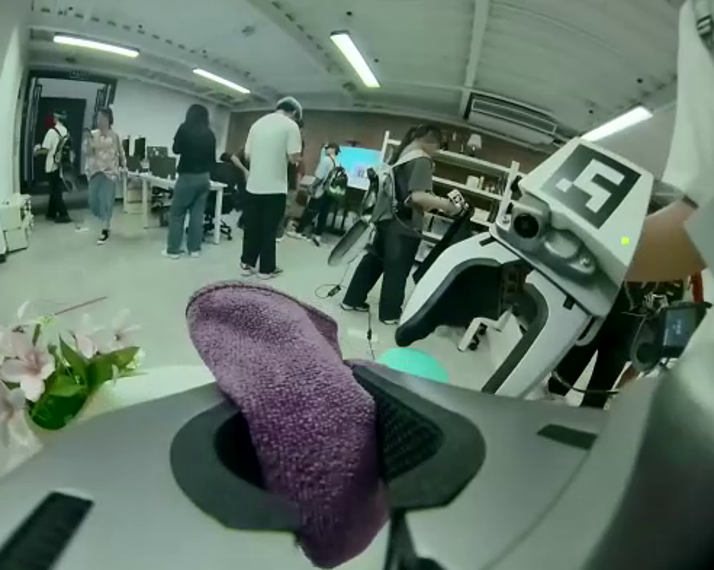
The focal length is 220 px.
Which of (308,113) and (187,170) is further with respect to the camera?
(308,113)

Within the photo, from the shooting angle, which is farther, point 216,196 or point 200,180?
point 216,196

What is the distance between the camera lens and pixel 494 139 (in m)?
2.931

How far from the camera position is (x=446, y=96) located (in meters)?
2.610

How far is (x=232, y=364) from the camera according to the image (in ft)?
0.243

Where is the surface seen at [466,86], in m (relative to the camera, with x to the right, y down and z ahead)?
(1.542, -2.493, 2.073)

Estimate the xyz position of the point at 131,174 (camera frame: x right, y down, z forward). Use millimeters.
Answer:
(-3173, -1502, 1875)

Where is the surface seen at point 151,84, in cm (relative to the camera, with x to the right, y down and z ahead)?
(-373.4, -369.9, 195.4)

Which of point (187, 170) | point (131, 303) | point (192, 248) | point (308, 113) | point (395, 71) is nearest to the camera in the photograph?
point (131, 303)

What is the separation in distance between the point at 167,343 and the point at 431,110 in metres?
4.750

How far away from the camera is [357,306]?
1913 millimetres

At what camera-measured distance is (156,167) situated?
1680 millimetres

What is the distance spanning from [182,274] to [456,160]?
384.7 centimetres

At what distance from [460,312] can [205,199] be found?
95.19 inches

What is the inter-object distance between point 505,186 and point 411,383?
384.3cm

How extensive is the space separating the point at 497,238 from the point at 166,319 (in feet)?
5.613

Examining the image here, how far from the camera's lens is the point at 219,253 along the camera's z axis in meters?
2.152

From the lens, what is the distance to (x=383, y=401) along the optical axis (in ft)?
0.280

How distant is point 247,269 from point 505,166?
4.109 meters

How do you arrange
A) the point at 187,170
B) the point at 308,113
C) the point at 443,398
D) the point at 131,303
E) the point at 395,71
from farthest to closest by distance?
the point at 308,113
the point at 395,71
the point at 187,170
the point at 131,303
the point at 443,398

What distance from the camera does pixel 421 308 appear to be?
6.53 inches

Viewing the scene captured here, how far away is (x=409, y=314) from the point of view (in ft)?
0.548

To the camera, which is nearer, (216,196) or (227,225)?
(216,196)
